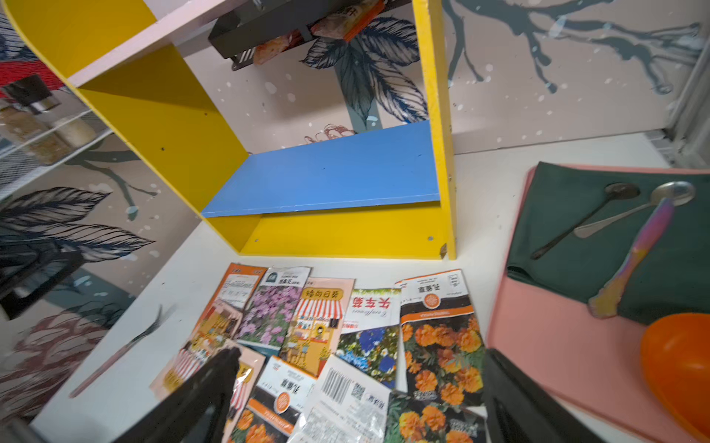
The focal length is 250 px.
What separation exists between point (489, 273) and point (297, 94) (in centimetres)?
61.6

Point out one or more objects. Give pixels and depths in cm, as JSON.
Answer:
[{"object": "pink mat", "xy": [545, 345], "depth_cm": 30.4}, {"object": "green cloth", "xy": [573, 262], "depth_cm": 35.4}]

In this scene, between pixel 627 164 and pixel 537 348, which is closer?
pixel 537 348

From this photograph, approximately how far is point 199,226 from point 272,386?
1.955 ft

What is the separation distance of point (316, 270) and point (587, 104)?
0.636 metres

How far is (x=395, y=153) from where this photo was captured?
0.431 m

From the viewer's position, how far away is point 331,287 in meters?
0.466

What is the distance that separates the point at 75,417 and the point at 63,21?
2.075 ft

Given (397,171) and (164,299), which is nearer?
(397,171)

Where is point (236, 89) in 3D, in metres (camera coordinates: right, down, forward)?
(-0.347, -0.350, 0.724)

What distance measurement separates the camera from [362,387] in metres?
0.339

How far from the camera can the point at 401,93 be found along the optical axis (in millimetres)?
610

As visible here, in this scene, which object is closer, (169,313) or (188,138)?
(188,138)

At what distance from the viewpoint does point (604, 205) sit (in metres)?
0.392

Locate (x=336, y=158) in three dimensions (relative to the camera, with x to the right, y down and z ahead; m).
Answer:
(-0.038, -0.109, 0.483)

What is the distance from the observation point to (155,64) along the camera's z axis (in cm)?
46.4

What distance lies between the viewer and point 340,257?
50.8cm

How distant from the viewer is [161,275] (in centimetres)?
68.5
